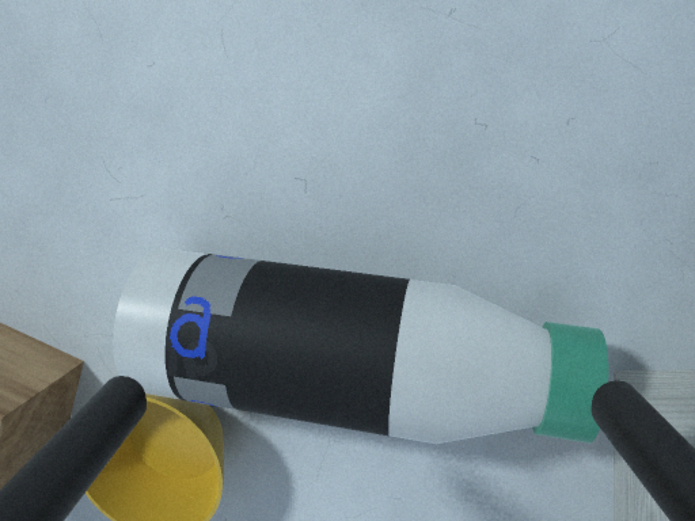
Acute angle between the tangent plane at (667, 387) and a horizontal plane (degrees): 90
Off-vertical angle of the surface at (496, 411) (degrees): 68
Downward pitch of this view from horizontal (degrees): 70
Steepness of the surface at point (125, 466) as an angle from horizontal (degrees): 66
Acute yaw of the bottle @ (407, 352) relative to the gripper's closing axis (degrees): 4
